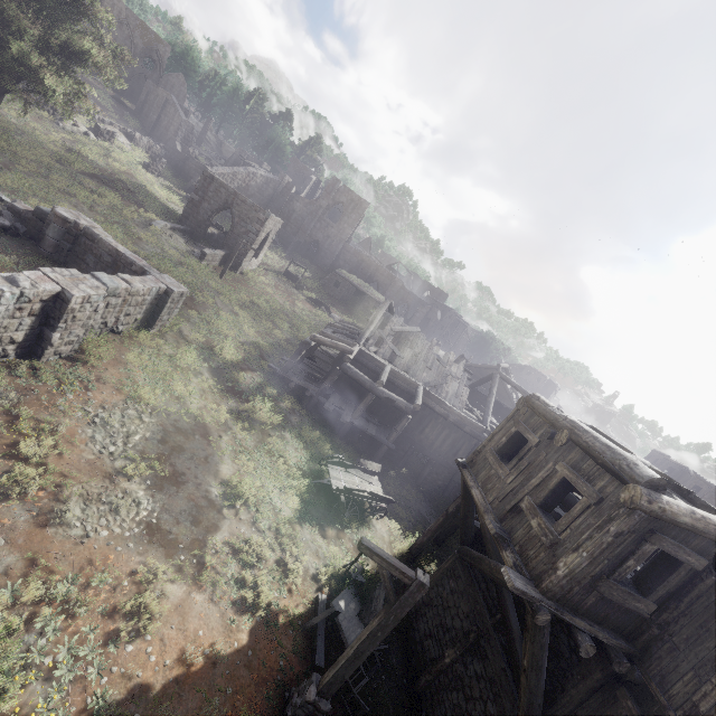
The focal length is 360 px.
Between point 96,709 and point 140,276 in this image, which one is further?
point 140,276

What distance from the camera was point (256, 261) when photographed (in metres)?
34.8

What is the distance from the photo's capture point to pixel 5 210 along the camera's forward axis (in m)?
14.6

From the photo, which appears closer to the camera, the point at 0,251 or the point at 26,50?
the point at 0,251

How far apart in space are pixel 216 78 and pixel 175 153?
171 ft

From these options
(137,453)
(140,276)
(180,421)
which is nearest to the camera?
(137,453)

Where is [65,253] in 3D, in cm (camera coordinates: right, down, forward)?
(-1246, -445, 1524)

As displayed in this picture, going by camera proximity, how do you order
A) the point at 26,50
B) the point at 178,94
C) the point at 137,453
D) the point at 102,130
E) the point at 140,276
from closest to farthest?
the point at 137,453 → the point at 140,276 → the point at 26,50 → the point at 102,130 → the point at 178,94

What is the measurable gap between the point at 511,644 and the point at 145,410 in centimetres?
1246

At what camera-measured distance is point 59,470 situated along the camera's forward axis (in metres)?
8.78

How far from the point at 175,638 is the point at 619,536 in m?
9.14

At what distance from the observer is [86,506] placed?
28.1ft

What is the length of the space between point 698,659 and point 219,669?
9176mm

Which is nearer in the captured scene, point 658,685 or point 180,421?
point 658,685

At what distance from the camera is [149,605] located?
7742 mm

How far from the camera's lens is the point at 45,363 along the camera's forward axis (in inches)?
432

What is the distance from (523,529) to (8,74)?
28.5 meters

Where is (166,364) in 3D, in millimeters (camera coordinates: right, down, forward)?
(-7834, 251, 14617)

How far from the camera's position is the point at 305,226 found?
4884 centimetres

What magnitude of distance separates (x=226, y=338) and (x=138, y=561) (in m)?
12.3

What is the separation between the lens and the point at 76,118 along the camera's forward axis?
3225cm

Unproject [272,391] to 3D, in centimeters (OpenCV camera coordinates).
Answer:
(-427, 164, 1784)

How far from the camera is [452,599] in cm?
1134
